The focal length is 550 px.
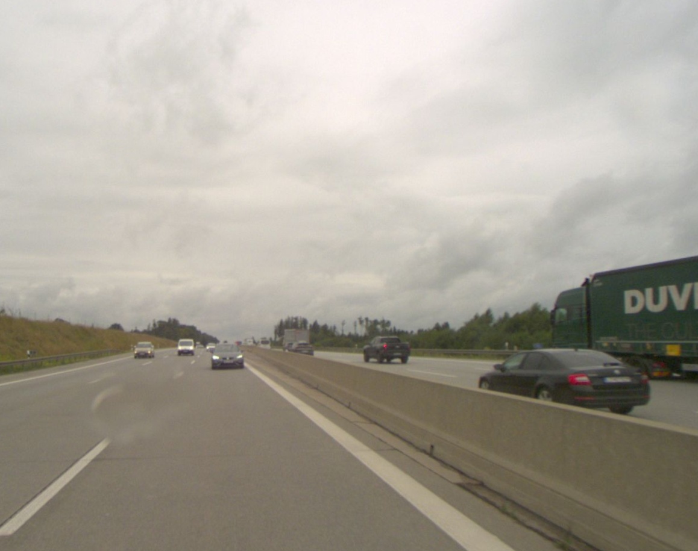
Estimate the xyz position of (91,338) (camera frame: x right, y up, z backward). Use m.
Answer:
(-36.55, -8.44, -70.67)

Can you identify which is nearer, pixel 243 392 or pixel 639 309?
pixel 243 392

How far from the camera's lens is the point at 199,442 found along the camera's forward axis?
8.32 meters

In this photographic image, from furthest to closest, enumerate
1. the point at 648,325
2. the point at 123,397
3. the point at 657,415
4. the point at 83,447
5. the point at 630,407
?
1. the point at 648,325
2. the point at 123,397
3. the point at 630,407
4. the point at 657,415
5. the point at 83,447

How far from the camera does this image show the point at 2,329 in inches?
1681

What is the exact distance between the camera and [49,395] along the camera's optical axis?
53.1ft

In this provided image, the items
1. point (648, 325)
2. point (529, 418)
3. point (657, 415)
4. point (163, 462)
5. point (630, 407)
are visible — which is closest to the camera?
point (163, 462)

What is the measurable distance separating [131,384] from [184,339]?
43.3 m

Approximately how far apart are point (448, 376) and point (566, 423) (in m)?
13.3

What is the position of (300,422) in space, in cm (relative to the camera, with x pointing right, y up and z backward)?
(-103, -285, -1050)

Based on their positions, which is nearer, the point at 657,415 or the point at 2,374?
the point at 657,415

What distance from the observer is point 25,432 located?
9189 mm

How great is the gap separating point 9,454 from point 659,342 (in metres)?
21.1

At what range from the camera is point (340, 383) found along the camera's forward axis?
1410cm

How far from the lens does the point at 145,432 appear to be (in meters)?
9.33

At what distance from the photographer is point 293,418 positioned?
10.9 metres

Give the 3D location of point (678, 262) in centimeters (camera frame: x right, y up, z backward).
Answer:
(1003, 21, -2109)

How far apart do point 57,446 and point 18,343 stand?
138 feet

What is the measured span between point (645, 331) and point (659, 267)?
7.36ft

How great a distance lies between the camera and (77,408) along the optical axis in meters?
12.7

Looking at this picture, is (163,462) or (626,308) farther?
(626,308)

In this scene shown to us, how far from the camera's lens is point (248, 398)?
47.6 ft

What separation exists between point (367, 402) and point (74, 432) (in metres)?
5.73
